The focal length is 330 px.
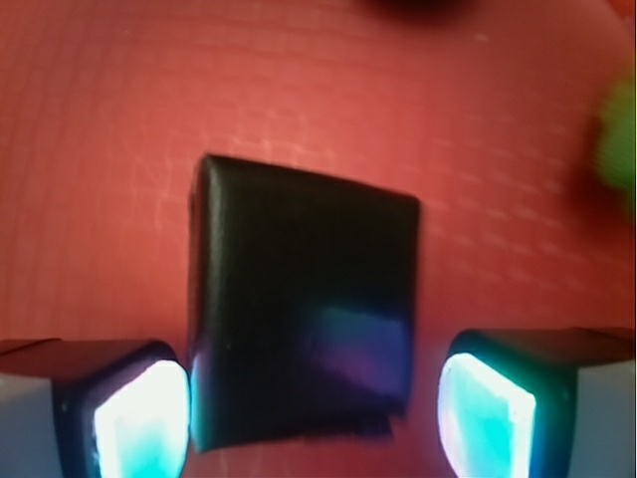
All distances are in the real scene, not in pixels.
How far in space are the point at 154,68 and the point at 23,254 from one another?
6.3 centimetres

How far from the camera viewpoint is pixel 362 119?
0.088 m

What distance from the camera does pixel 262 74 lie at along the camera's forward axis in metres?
0.089

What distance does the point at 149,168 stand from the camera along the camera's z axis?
0.087m

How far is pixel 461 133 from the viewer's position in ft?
0.290

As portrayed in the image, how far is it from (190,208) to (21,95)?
64mm

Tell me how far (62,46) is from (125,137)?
1.48 inches

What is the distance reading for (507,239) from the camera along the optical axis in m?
0.087

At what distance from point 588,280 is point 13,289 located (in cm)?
16.2

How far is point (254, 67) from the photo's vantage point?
8.9cm

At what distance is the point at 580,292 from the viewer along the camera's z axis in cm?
8.7

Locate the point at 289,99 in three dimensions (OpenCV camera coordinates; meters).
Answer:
(-0.004, -0.039, 0.088)

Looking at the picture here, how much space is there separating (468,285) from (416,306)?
16 millimetres

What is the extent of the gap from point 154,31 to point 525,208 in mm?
115

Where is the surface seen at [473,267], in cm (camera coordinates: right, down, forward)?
(4.6, 0.6, 8.6)

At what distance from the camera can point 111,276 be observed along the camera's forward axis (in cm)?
8.5

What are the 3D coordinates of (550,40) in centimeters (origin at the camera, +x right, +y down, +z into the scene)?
(7.6, -6.2, 9.1)

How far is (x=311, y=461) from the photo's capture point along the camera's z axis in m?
0.083
